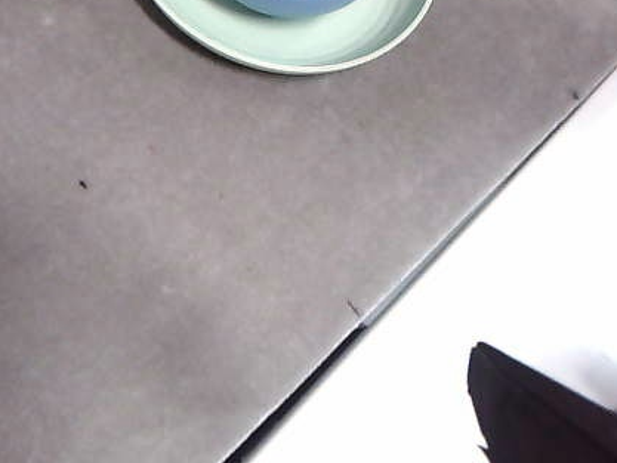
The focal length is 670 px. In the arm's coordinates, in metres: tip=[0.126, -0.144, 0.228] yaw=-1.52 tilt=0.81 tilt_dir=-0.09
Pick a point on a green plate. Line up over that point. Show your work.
Green plate: pixel (351, 36)
Where the gripper would land: (160, 462)
Gap right in the picture ≈ 0.111 m
Gap up in the picture ≈ 0.248 m
Picture right, in the arm's axes = (cos(yaw), sin(yaw)) = (cos(-1.52), sin(-1.52)) = (0.051, -0.999)
Picture up, in the arm's axes = (-sin(yaw), cos(yaw)) = (0.999, 0.051)
Move = gap right × picture right + gap up × picture up = 0.111 × (0.051, -0.999) + 0.248 × (0.999, 0.051) = (0.253, -0.098) m
Target = tip + move = (0.126, -0.144) + (0.253, -0.098) = (0.379, -0.242) m
Length of the move = √(0.253² + (-0.098)²) = 0.271 m
Lined up before moving (within 0.02 m)? 0.271 ≥ 0.02, so no
